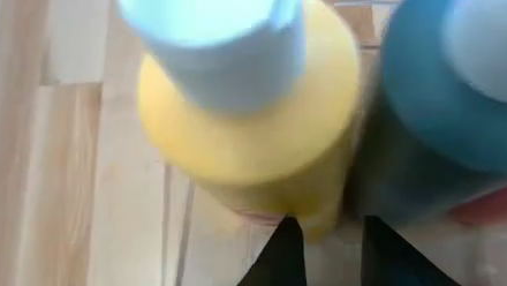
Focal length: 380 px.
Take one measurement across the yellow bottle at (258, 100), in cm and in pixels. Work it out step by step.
True size ~ 4.9 cm
Edge pixels: (138, 100), (357, 100)
Size in pixels = 357 - 138 = 219 px
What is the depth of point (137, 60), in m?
0.245
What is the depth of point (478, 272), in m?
0.199
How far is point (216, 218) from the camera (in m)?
0.217
